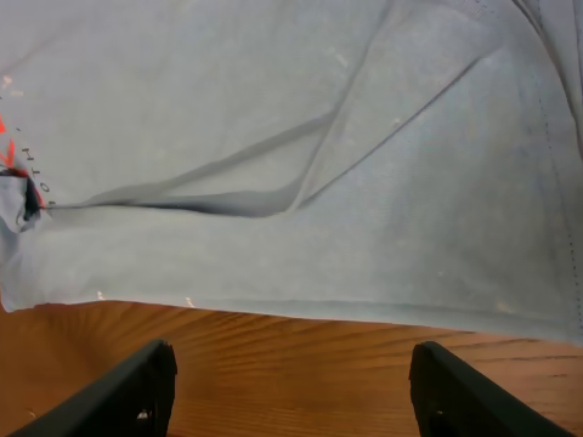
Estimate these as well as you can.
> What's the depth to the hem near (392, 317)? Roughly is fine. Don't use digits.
Twenty-two centimetres.
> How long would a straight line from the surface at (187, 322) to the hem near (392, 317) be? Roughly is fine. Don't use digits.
Twenty centimetres.
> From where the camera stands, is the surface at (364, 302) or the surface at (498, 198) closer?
The surface at (498, 198).
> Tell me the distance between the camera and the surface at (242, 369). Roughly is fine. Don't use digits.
Thirty-three centimetres.
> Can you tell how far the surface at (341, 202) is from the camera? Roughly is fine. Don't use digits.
Twenty-one centimetres.
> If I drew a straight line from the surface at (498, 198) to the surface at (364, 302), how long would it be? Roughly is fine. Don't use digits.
Ten centimetres.
